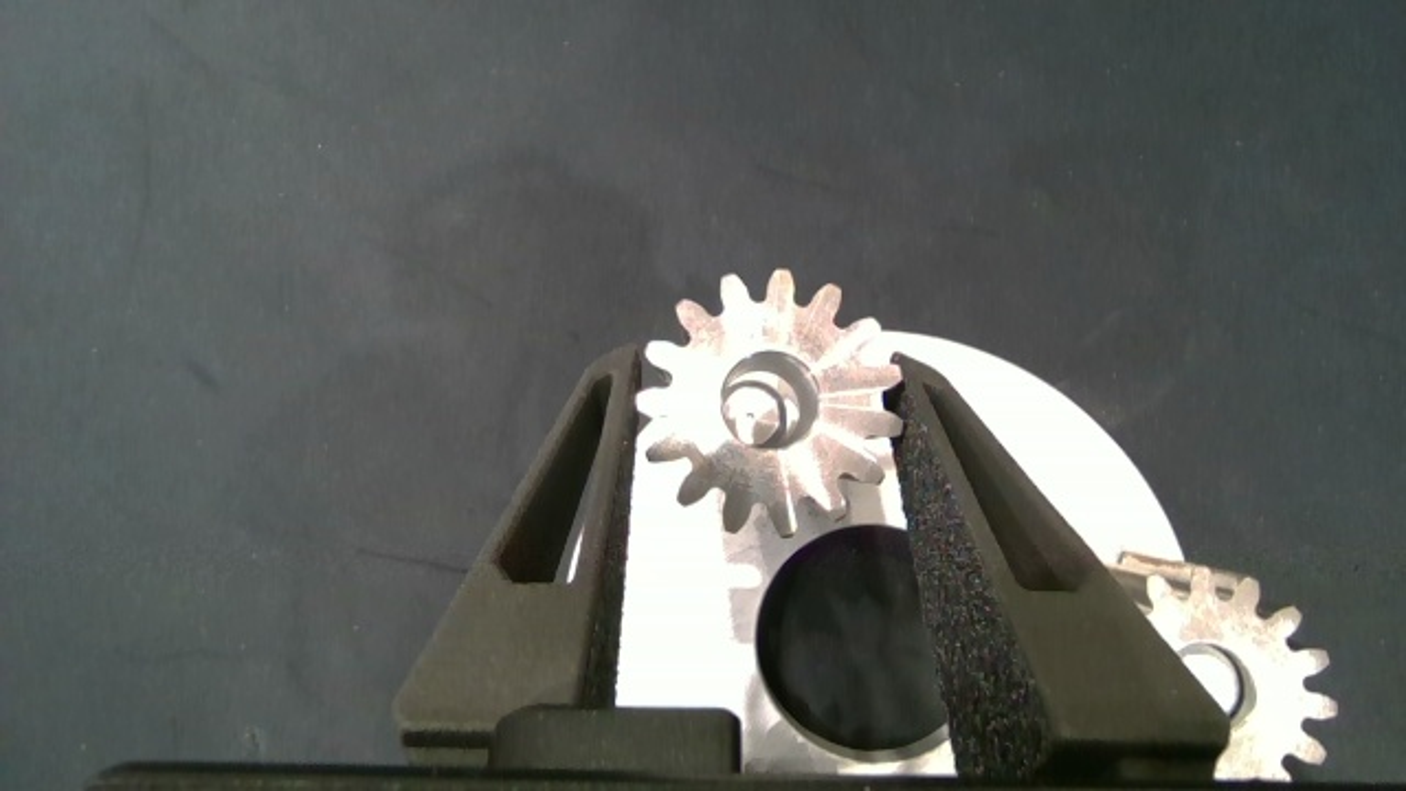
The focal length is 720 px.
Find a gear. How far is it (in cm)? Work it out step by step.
Pixel: (770, 414)
Endpoints: (638, 403), (879, 403)
Apparent size = 879 - 638 = 241 px
Real size ≈ 3.6 cm
Distance = focal length · real size / apparent size = 720 · 3.6 / 241 = 10.8 cm
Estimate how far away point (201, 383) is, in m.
0.18
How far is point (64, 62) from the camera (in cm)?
19.9
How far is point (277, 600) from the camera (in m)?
0.17
